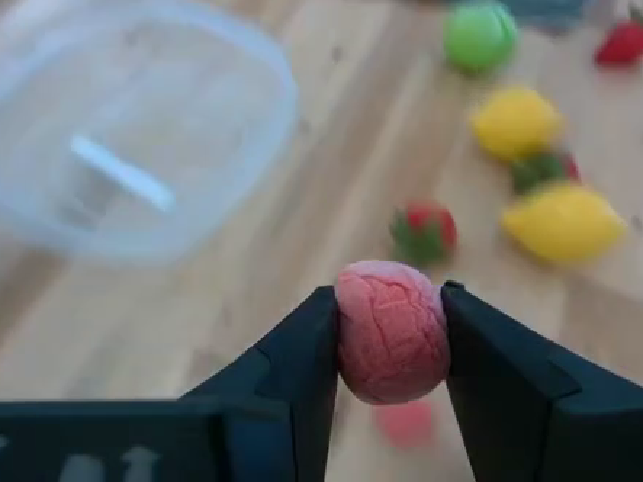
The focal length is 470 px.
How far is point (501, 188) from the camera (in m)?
0.292
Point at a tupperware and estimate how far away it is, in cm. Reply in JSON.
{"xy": [122, 119], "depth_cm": 31.2}
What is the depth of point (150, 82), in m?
0.333
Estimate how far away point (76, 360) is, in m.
0.235
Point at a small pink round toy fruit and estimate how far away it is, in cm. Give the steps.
Position in the image: (392, 331)
Edges: (388, 261), (397, 402)
Span in the image = √((397 - 388)² + (402 - 261)²) = 141 px
Physical span ≈ 2.8 cm
Depth = focal length · physical span / span in the image = 470 · 2.8 / 141 = 9.3 cm
